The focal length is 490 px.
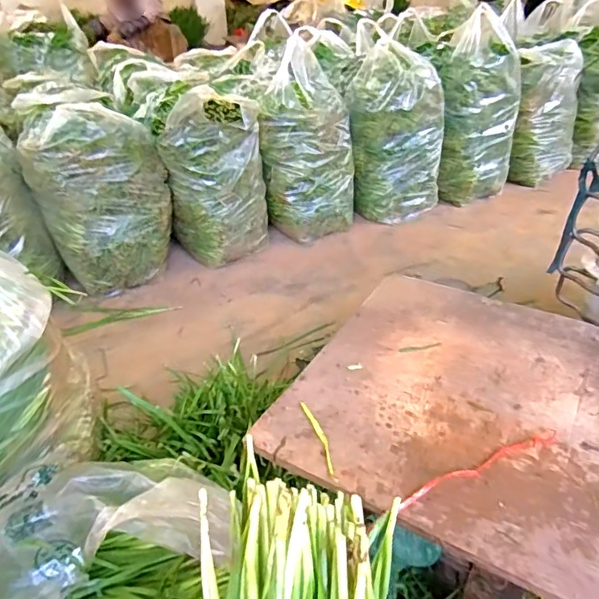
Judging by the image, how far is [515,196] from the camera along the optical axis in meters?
1.88

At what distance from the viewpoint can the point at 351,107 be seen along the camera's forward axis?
5.167 ft

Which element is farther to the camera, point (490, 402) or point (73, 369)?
point (73, 369)

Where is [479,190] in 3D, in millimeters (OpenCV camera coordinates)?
(679, -412, 1839)

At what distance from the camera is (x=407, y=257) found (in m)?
1.56

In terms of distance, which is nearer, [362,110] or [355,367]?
[355,367]

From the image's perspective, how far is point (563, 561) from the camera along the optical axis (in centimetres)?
42.8

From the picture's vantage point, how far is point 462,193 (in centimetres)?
181.6

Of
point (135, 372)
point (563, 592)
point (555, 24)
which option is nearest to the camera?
point (563, 592)

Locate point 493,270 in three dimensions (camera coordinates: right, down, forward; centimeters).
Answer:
(58.9, -8.7, 148.3)

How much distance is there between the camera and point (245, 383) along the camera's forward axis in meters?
0.88

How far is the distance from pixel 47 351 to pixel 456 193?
5.167 ft

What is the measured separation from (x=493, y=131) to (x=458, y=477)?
1548 mm

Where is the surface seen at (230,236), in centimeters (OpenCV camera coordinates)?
(-21.1, -19.4, 149.7)

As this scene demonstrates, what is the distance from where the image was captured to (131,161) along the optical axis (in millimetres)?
1328

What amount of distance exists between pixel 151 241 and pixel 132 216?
0.299ft

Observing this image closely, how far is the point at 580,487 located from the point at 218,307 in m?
1.03

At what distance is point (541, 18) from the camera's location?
2062 mm

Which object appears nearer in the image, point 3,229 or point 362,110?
point 3,229

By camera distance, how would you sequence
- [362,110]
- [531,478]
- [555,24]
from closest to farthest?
1. [531,478]
2. [362,110]
3. [555,24]

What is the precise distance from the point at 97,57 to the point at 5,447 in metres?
1.84

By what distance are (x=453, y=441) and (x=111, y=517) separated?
0.38 metres

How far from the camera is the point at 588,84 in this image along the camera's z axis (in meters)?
1.84
